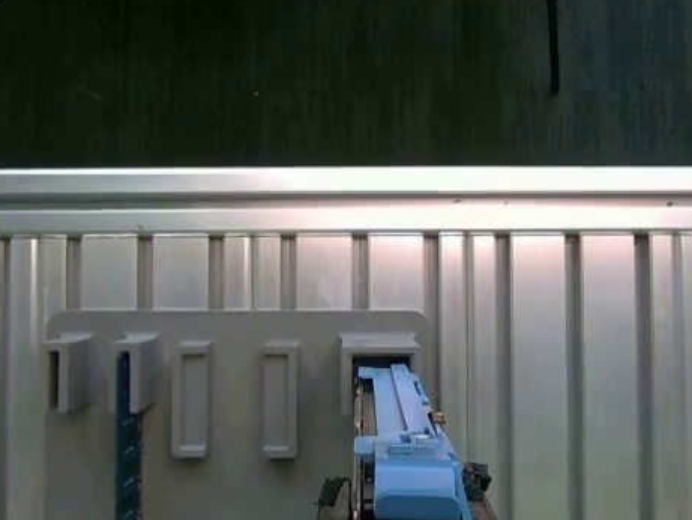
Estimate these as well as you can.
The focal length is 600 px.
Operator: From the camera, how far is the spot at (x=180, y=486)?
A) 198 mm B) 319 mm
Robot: B) 319 mm
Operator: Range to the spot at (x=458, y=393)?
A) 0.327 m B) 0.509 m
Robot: A) 0.327 m
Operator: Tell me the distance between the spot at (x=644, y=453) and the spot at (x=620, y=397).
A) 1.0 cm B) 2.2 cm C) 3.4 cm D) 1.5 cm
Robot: C) 3.4 cm
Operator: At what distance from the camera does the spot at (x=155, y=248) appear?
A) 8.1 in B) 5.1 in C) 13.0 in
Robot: C) 13.0 in
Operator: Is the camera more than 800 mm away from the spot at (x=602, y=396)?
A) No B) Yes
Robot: A) No
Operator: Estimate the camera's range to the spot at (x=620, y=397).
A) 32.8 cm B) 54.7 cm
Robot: A) 32.8 cm
